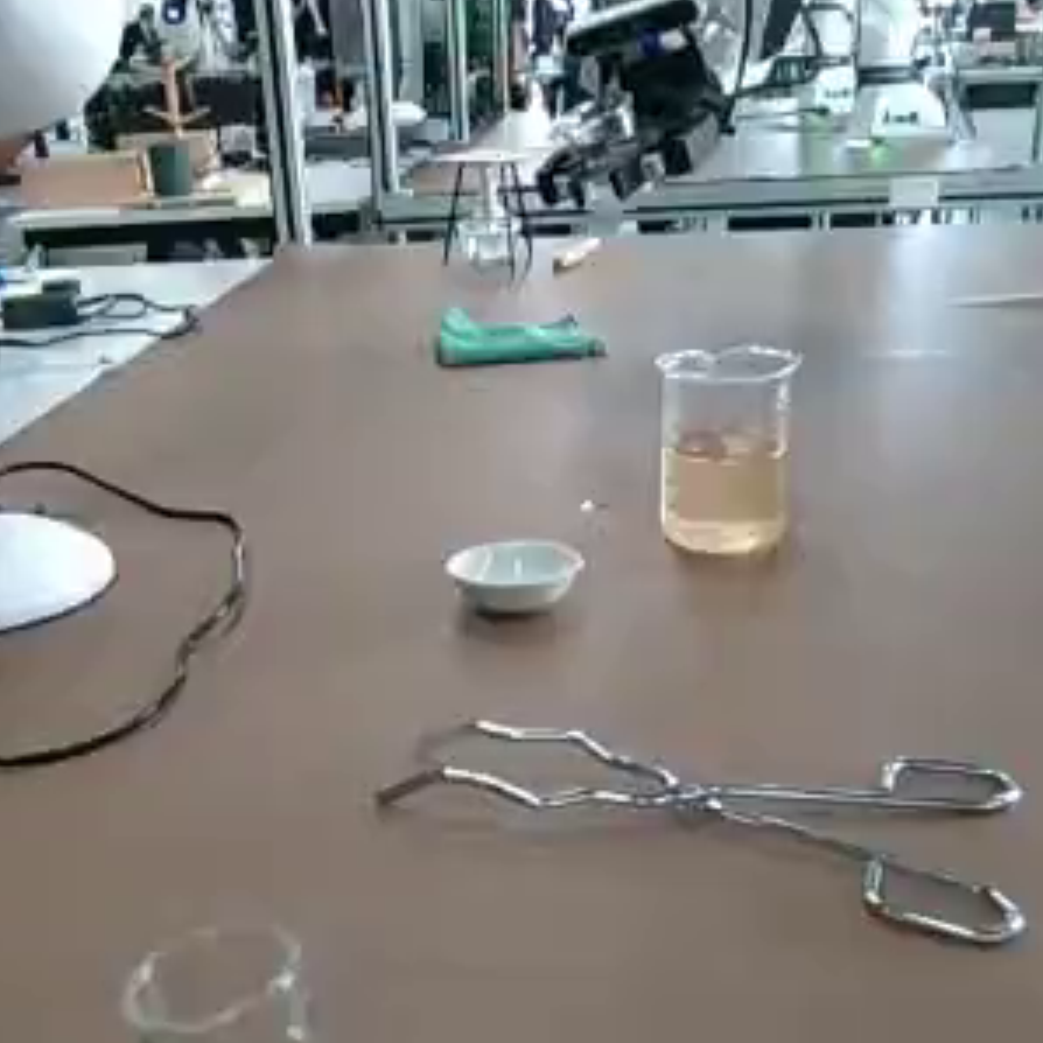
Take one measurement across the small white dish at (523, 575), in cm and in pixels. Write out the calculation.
Physical size: about 6.2 cm
Opposite edges: (453, 577), (579, 577)
Size in the image = 579 - 453 = 126 px
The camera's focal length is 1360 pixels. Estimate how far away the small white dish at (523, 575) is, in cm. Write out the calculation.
Depth = focal length * physical size / size in the image = 1360 * 6.2 / 126 = 66.9 cm
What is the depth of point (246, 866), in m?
0.486
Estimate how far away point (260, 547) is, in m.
0.795
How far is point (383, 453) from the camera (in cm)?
95.7
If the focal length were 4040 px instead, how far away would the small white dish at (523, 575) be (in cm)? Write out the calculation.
Depth = focal length * physical size / size in the image = 4040 * 6.2 / 126 = 198.8 cm
